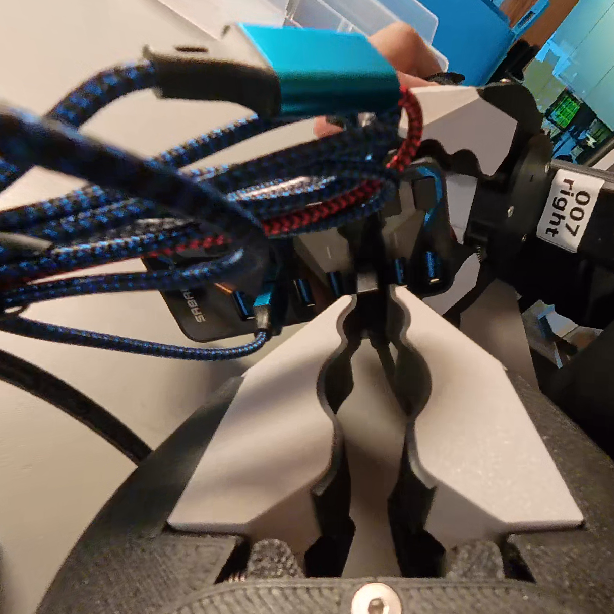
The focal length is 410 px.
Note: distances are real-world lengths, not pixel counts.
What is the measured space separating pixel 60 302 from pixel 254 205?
0.127 meters

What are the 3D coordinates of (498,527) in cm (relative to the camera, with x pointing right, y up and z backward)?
(3.0, -3.5, -5.7)

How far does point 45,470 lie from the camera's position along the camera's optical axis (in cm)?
13.8

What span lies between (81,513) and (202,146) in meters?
0.118

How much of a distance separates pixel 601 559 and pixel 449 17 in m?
0.867

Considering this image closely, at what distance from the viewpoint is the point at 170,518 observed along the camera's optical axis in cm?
6.7

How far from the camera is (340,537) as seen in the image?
15.5 centimetres

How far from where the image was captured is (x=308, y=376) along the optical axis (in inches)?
3.71

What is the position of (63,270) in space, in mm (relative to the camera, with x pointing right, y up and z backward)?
(-37, 5, -73)

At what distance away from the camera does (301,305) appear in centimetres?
15.5

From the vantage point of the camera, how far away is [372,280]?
0.139 m

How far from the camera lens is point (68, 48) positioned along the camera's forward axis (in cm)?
29.0

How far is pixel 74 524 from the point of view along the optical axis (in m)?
0.131

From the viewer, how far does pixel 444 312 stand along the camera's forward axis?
0.192 m

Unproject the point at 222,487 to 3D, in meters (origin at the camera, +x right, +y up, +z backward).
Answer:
(-0.014, -0.031, -0.071)
